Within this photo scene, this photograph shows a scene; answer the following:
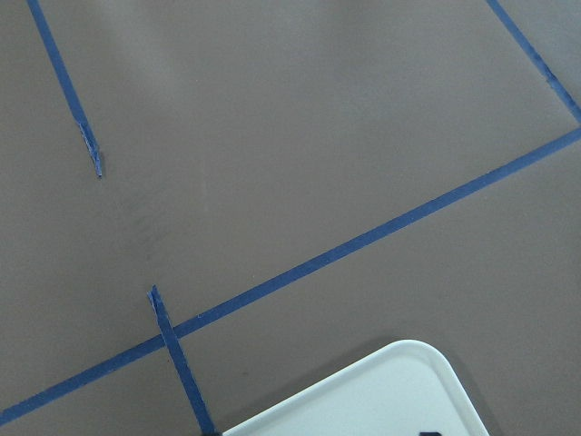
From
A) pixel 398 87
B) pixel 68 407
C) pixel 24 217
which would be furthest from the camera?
pixel 398 87

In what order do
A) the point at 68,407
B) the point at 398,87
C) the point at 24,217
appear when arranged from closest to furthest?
the point at 68,407, the point at 24,217, the point at 398,87

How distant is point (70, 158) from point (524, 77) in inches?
16.26

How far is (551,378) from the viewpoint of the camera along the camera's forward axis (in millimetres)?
322

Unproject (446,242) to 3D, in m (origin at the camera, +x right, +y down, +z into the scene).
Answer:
(0.128, 0.018, 0.348)

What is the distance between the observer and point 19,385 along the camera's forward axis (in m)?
0.32

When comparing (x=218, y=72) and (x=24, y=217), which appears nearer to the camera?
(x=24, y=217)

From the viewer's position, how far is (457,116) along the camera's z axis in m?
0.38

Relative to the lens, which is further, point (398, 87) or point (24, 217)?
point (398, 87)

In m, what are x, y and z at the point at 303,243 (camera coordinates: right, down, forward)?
(0.010, 0.019, 0.347)

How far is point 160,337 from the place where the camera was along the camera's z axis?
0.33m

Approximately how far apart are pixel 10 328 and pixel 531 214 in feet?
1.41

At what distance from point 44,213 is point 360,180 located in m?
0.27

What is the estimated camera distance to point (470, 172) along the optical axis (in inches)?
14.34

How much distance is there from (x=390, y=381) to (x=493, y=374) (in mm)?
80

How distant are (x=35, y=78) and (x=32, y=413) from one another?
0.28m

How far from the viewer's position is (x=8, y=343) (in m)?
0.32

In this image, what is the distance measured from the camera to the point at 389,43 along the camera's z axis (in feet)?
1.30

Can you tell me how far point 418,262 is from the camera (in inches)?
13.54

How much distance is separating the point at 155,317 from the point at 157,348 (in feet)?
0.08

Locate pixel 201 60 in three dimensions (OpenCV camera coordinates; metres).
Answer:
(-0.082, -0.147, 0.388)

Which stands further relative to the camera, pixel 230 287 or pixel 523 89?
pixel 523 89

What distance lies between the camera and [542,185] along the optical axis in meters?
0.36
